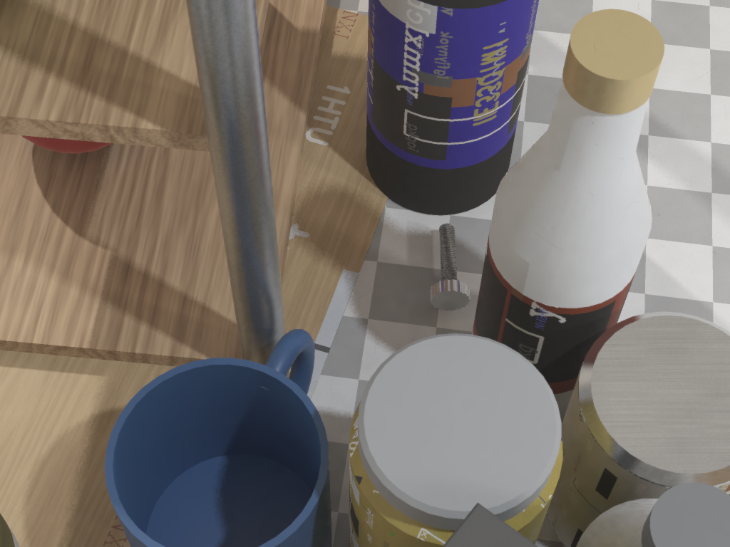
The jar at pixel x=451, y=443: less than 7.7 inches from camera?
Nope.

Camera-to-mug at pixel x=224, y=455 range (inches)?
I'd say 22.3 inches.

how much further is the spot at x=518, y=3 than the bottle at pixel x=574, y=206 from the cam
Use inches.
3.2 inches.

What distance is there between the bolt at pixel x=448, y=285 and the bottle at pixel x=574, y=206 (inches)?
I'd say 6.4 inches.

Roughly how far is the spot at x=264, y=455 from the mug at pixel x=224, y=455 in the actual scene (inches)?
Somewhere around 0.7 inches.

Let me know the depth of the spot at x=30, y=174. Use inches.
25.2 inches.

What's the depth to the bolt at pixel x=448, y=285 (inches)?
23.6 inches, roughly.

